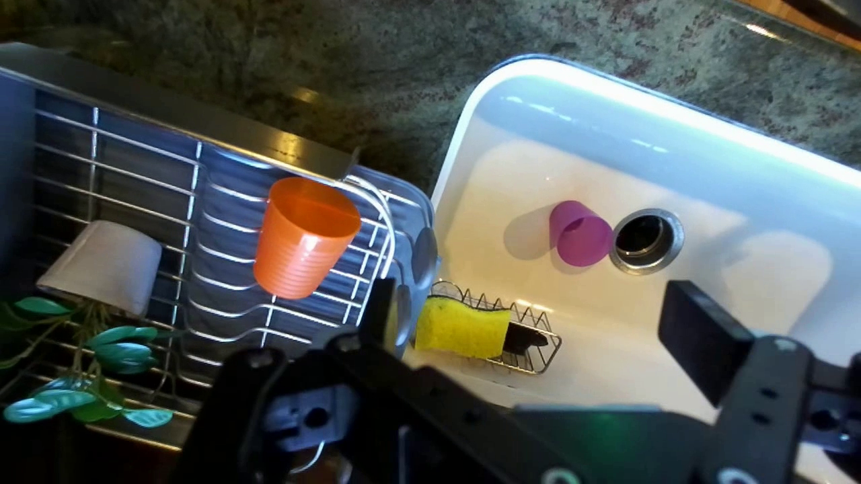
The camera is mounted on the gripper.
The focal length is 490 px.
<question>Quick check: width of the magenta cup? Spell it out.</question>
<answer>ten centimetres</answer>
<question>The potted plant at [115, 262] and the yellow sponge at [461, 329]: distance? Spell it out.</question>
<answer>thirty-eight centimetres</answer>
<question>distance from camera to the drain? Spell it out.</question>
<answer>seventy-eight centimetres</answer>
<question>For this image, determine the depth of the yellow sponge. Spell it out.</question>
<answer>sixty-three centimetres</answer>
